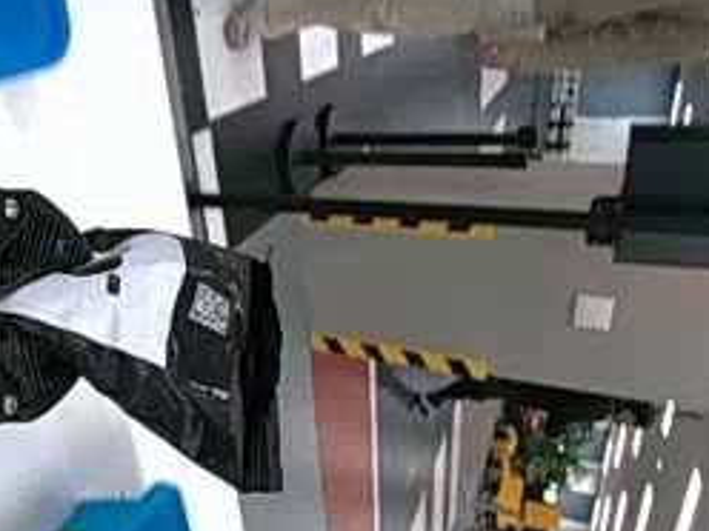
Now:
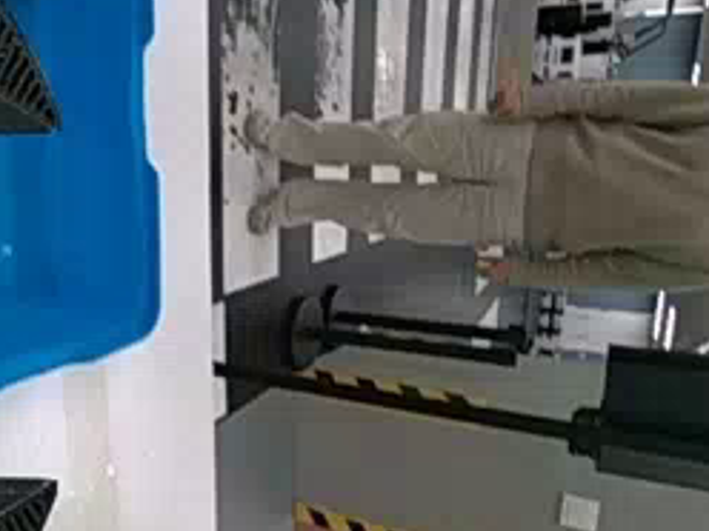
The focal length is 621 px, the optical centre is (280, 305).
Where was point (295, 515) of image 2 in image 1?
[311, 345]
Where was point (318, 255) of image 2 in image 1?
[308, 72]
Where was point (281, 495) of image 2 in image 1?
[295, 326]
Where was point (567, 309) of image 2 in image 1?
[577, 121]
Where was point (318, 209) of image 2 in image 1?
[302, 11]
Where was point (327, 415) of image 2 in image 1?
[332, 242]
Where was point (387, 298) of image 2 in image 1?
[387, 117]
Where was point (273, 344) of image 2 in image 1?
[268, 172]
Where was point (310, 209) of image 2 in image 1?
[292, 12]
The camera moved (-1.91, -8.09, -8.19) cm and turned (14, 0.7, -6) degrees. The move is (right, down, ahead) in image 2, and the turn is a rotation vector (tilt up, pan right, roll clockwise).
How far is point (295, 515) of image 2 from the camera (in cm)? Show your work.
In image 1: (311, 345)
Lens distortion: small
With the camera's turn undone = (311, 345) rotated by (-14, -0.7, 6) degrees = (292, 506)
Shift in y = 506 − 515 = -9 px, too small to triangulate
Depth by eye ≈ 283.7 cm
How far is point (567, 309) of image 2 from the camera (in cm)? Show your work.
In image 1: (577, 121)
Lens distortion: small
With the camera's turn undone = (577, 121) rotated by (-14, -0.7, 6) degrees = (567, 308)
Shift in y = 308 − 309 = -1 px, too small to triangulate
Depth by eye ≈ 1033.7 cm
